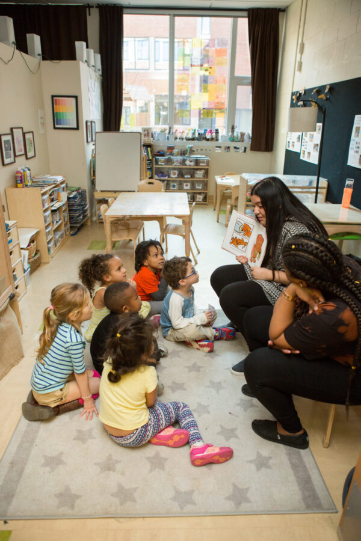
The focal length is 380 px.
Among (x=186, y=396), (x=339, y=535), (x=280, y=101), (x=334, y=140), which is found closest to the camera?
(x=339, y=535)

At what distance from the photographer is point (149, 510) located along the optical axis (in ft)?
4.89

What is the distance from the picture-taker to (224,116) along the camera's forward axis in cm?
696

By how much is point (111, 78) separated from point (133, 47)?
2.50ft

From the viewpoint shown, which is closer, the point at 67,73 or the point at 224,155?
the point at 67,73

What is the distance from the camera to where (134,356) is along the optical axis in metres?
1.58

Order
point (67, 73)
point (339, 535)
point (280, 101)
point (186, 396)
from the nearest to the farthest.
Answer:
point (339, 535)
point (186, 396)
point (67, 73)
point (280, 101)

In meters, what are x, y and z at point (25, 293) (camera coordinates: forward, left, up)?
(3.35, 1.36, -0.20)

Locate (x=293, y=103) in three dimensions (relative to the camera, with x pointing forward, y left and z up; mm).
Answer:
(5613, -1672, 2461)

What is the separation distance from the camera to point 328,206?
11.2ft

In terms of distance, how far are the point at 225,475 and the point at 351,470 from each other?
51 centimetres

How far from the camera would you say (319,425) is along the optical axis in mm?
1929

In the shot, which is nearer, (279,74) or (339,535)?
(339,535)

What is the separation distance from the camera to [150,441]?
1.80 meters

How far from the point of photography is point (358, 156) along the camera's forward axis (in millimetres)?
3531

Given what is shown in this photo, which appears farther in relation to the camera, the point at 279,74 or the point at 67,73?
the point at 279,74

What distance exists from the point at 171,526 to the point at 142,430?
1.28 feet

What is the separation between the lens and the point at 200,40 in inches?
257

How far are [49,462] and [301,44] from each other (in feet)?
19.1

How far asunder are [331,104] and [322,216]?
75.6 inches

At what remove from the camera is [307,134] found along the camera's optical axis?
5008mm

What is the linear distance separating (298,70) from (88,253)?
3.94 metres

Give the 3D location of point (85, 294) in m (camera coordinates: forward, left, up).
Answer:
(1.85, 0.46, -0.12)
